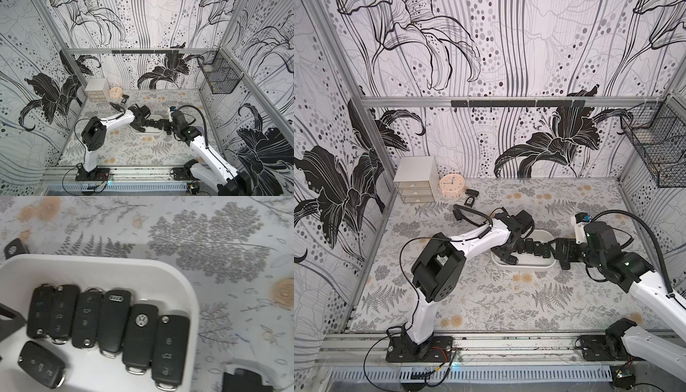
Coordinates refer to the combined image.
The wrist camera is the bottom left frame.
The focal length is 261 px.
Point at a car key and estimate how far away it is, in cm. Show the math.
Pixel: (41, 365)
Edge pixels: (32, 378), (51, 351)
Size in the image = √((51 − 32)² + (378 − 351)²) = 33 px
True size ≈ 3.7 cm
Distance from the camera = focal length × true size ÷ size in the image = 261 × 3.7 ÷ 33 = 29.3 cm
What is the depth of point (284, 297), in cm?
24.6
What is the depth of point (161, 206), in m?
0.326
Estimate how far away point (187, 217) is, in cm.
30.8
